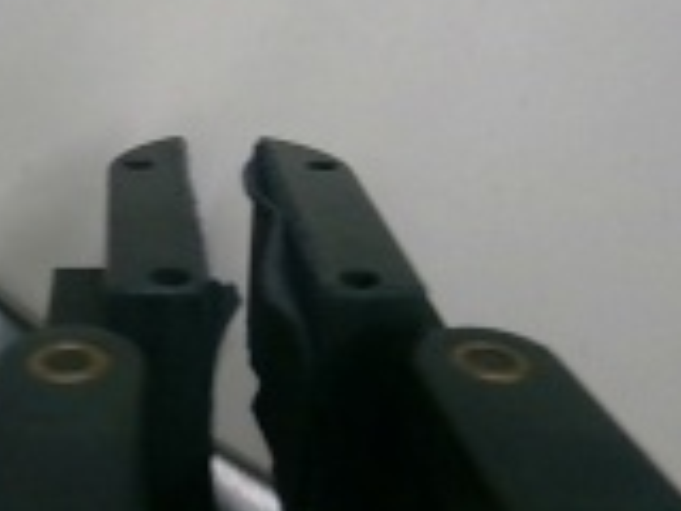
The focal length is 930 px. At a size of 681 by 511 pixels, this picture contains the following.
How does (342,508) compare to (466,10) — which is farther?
(466,10)

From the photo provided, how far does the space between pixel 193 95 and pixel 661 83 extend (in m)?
0.075

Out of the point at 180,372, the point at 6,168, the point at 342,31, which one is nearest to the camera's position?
the point at 180,372

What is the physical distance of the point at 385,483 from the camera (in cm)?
8.2

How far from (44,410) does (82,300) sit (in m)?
0.023

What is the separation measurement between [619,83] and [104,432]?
113 millimetres

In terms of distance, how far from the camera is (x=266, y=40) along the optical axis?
0.130 metres

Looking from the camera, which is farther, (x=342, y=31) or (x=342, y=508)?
(x=342, y=31)

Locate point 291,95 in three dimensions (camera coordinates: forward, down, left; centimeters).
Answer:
(13.0, -2.2, 0.7)

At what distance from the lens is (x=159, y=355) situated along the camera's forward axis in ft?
0.257

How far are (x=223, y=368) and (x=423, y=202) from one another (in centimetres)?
4.1

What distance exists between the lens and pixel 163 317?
0.078 meters

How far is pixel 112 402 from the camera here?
0.220 feet

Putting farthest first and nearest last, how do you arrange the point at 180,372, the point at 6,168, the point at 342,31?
the point at 342,31 > the point at 6,168 > the point at 180,372

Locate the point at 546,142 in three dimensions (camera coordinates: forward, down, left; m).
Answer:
(0.145, -0.017, -0.029)

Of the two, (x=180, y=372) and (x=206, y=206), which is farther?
(x=206, y=206)

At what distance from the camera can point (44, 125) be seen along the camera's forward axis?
0.380ft

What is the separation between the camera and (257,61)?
0.129 meters

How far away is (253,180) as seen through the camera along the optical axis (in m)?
0.105

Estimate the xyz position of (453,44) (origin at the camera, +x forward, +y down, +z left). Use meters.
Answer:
(0.142, -0.031, -0.016)

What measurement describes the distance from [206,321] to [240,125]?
53mm

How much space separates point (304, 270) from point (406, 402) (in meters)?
0.015

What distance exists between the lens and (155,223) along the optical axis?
0.089 metres
